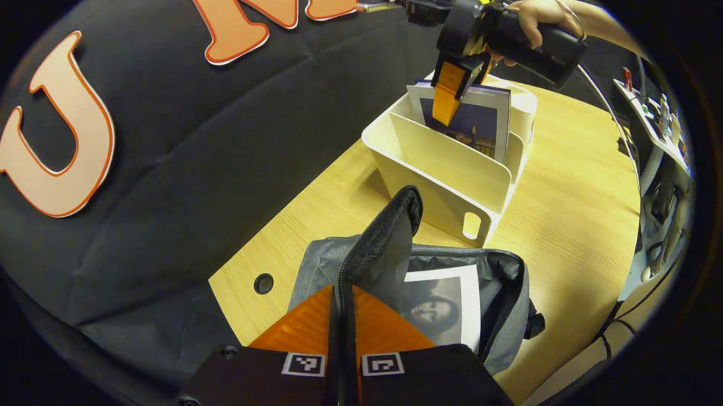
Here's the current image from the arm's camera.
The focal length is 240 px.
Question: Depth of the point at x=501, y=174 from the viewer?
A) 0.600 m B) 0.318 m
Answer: B

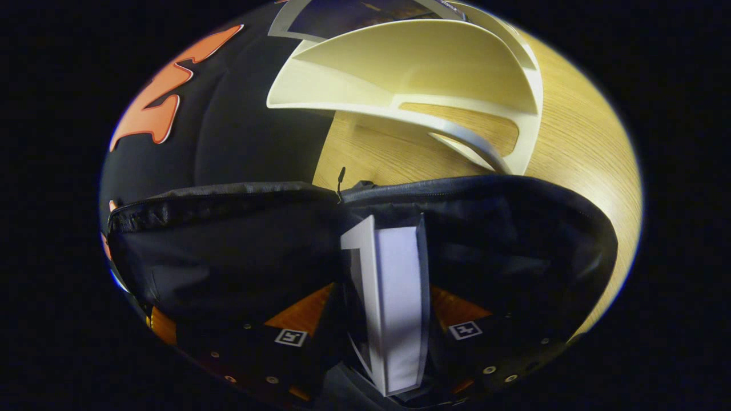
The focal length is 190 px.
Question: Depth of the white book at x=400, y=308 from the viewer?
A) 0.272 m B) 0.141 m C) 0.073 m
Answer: C

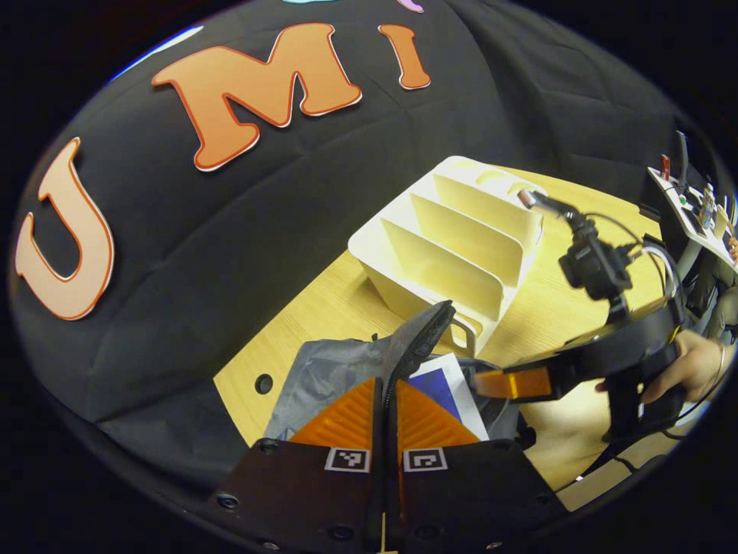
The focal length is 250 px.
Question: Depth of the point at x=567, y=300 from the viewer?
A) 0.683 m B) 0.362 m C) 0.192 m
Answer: B

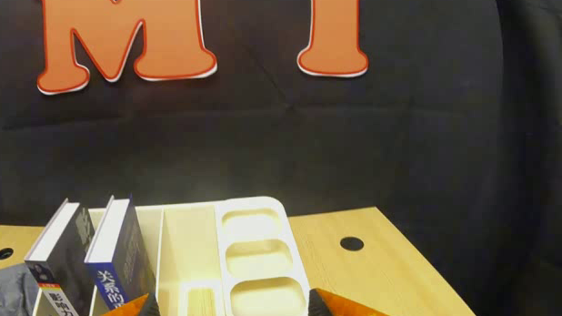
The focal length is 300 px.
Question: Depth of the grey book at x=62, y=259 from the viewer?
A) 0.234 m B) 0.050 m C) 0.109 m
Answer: A

